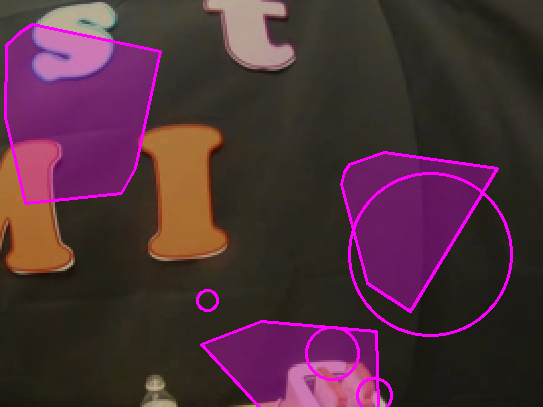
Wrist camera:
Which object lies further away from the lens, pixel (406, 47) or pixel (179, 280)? pixel (406, 47)
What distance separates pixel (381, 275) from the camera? around 858 mm
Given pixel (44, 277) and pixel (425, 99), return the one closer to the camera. pixel (44, 277)
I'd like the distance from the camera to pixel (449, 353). around 747 mm
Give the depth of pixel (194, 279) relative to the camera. around 749 mm
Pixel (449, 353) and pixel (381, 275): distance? around 261 mm
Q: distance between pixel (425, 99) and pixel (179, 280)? around 744 mm
